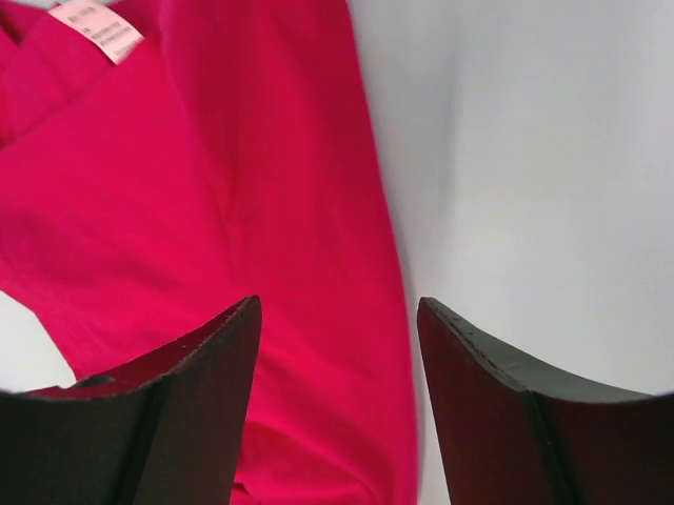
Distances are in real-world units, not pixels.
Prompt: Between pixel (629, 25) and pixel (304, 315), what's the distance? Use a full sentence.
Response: distance from pixel (629, 25) to pixel (304, 315) is roughly 18.8 cm

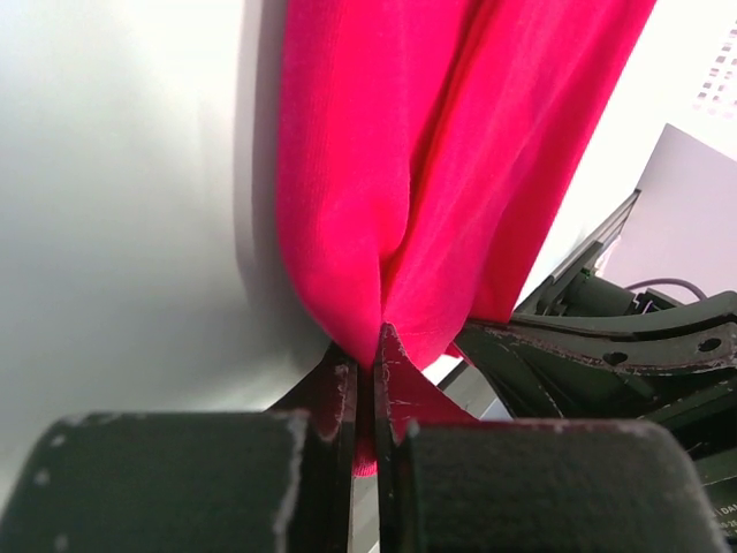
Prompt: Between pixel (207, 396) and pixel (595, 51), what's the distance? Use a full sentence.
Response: distance from pixel (207, 396) to pixel (595, 51) is roughly 19.0 cm

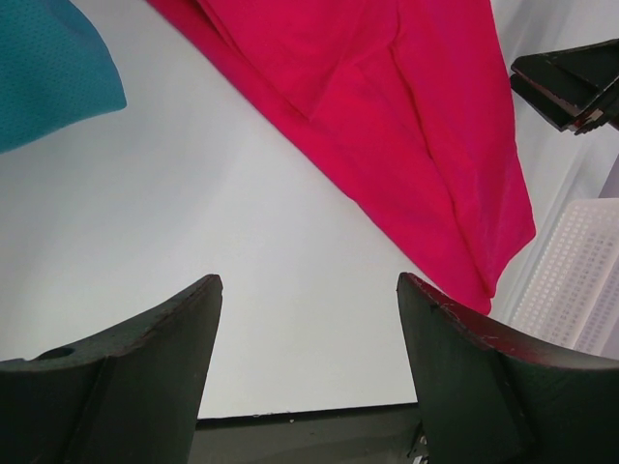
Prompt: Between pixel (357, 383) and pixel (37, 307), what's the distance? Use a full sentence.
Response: distance from pixel (357, 383) to pixel (37, 307) is roughly 32.8 cm

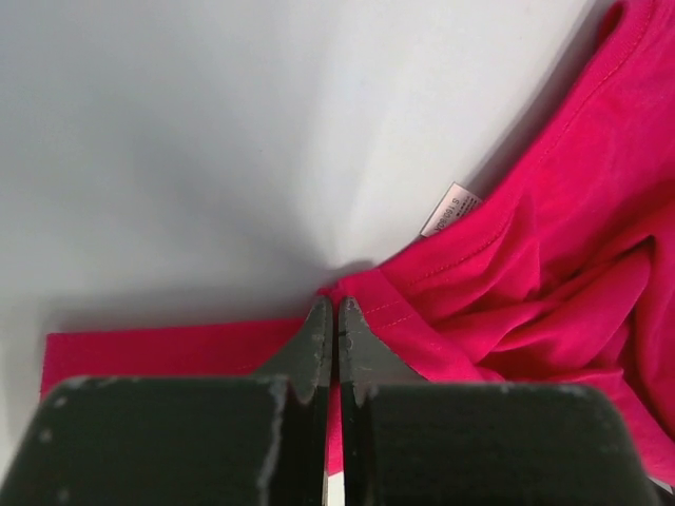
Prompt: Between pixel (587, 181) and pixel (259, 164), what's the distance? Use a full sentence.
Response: distance from pixel (587, 181) to pixel (259, 164) is roughly 16.2 cm

